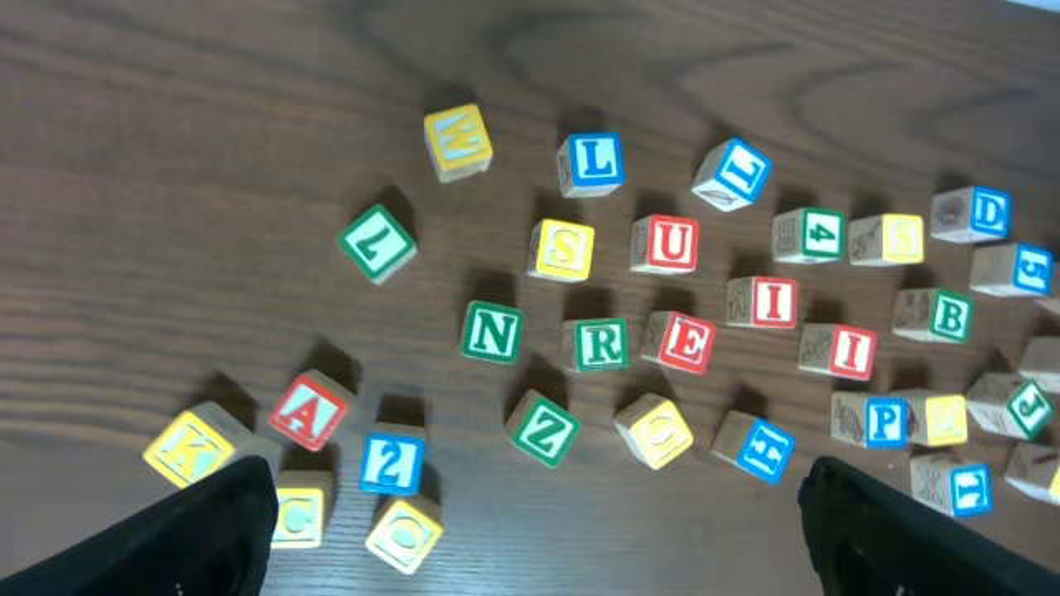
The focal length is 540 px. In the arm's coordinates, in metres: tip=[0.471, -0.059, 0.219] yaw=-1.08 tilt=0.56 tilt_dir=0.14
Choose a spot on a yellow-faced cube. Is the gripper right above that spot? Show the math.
Yellow-faced cube: pixel (560, 239)
Going straight down, the gripper lands at: (452, 380)
Error right in the picture ~ 0.056 m
Error up in the picture ~ 0.079 m
Picture right, in the arm's axes = (cos(yaw), sin(yaw)) = (cos(-1.08), sin(-1.08)) = (0.471, -0.882)
Picture up, in the arm's axes = (-sin(yaw), cos(yaw)) = (0.882, 0.471)
Move = error right * picture right + error up * picture up = 0.056 * (0.471, -0.882) + 0.079 * (0.882, 0.471) = (0.096, -0.012) m
New position = tip + move = (0.471, -0.059) + (0.096, -0.012) = (0.567, -0.071) m
Distance to move = sqrt(0.096**2 + (-0.012)**2) = 0.097 m
Lined up (within 0.02 m)? 0.097 >= 0.02, so no
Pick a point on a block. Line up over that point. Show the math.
Block: pixel (737, 166)
Going straight down, the gripper lands at: (452, 380)
Error right in the picture ~ 0.163 m
Error up in the picture ~ 0.127 m
Picture right, in the arm's axes = (cos(yaw), sin(yaw)) = (cos(-1.08), sin(-1.08)) = (0.471, -0.882)
Picture up, in the arm's axes = (-sin(yaw), cos(yaw)) = (0.882, 0.471)
Move = error right * picture right + error up * picture up = 0.163 * (0.471, -0.882) + 0.127 * (0.882, 0.471) = (0.189, -0.084) m
New position = tip + move = (0.471, -0.059) + (0.189, -0.084) = (0.660, -0.143) m
Distance to move = sqrt(0.189**2 + (-0.084)**2) = 0.207 m
Lined up already (within 0.02 m)? 0.207 >= 0.02, so no
